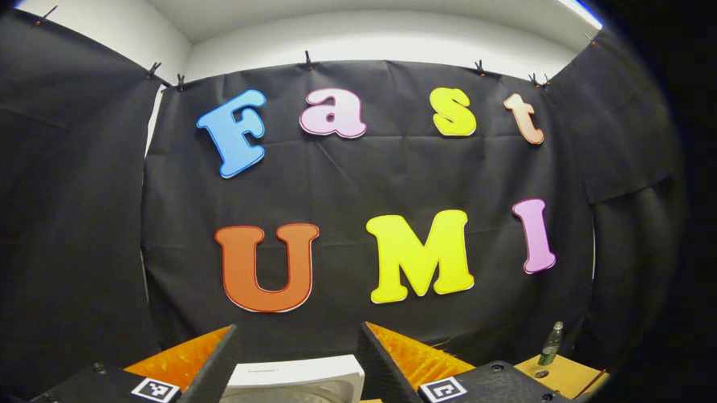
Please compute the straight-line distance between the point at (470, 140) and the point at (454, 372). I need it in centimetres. About 86.8 centimetres
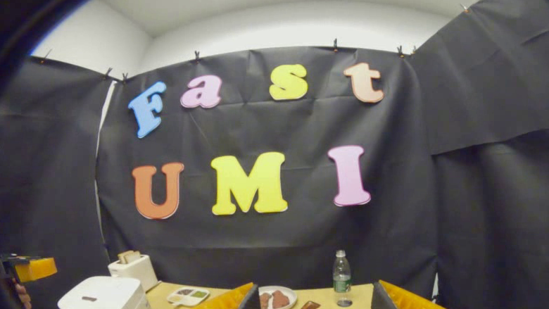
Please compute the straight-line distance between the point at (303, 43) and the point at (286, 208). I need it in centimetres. About 113.4 centimetres
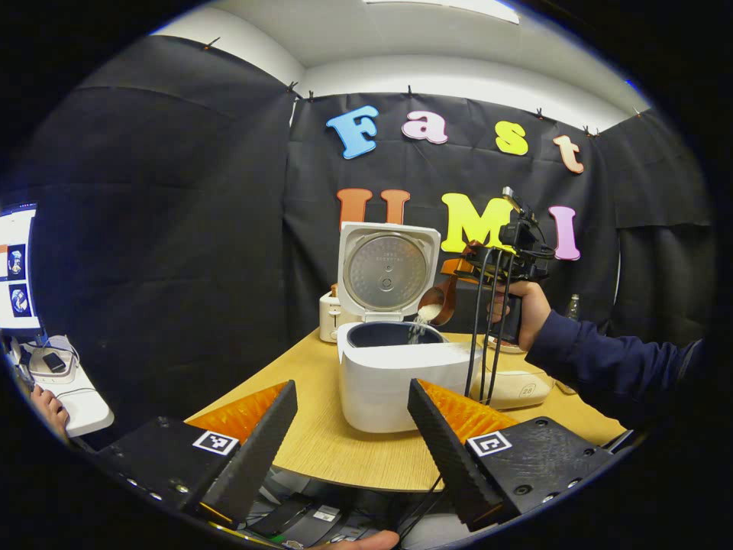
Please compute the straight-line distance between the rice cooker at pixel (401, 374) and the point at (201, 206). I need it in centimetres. About 79.6 centimetres
